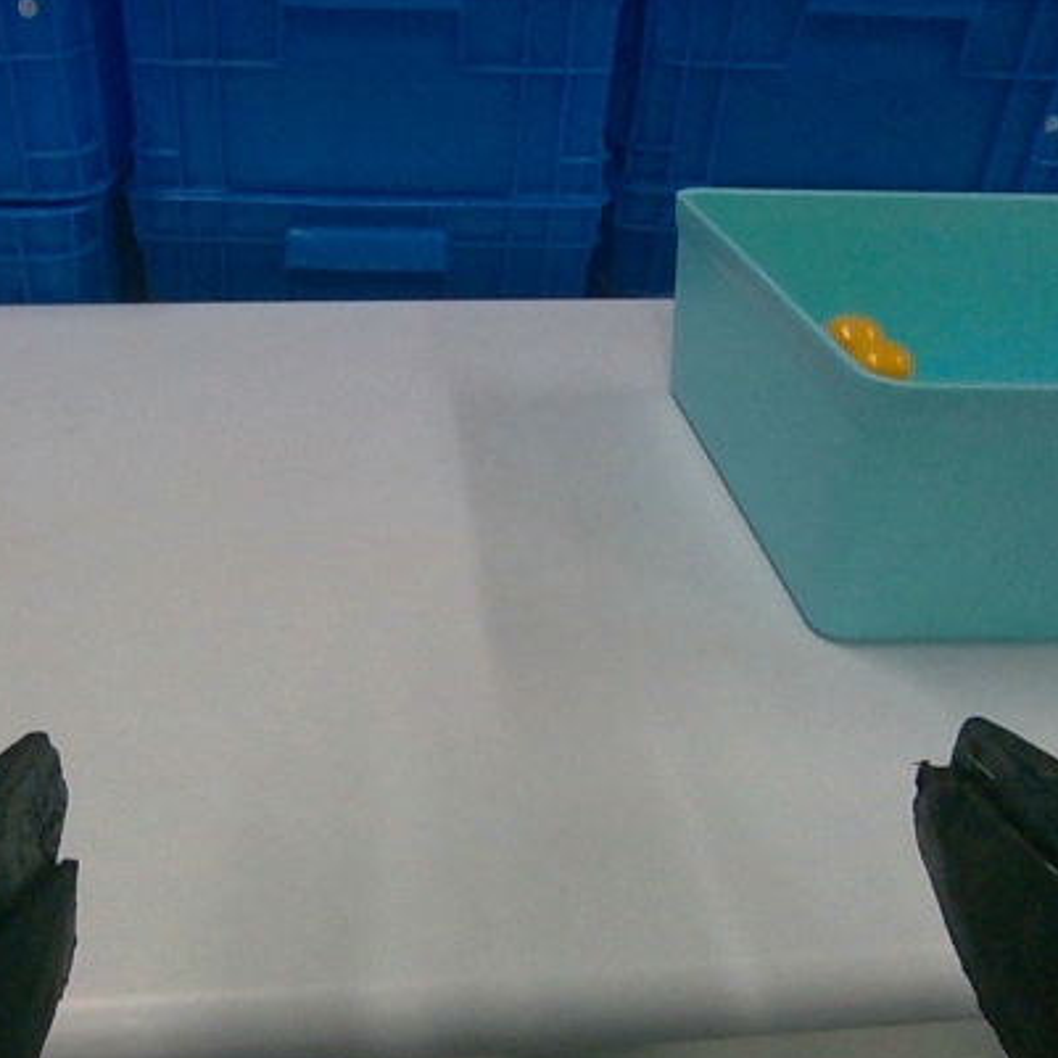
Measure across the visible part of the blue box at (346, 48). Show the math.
True size ≈ 28.7 cm
Edges: (127, 48), (613, 48)
Size in the image = 613 − 127 = 486 px
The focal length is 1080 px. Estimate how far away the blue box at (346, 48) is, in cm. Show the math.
Depth = focal length × true size ÷ size in the image = 1080 × 28.7 ÷ 486 = 63.8 cm
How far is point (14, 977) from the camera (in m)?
0.085
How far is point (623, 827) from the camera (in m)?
0.294
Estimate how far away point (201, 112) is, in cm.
64.7
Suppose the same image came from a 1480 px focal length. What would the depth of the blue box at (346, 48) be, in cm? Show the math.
Depth = focal length × true size ÷ size in the image = 1480 × 28.7 ÷ 486 = 87.4 cm
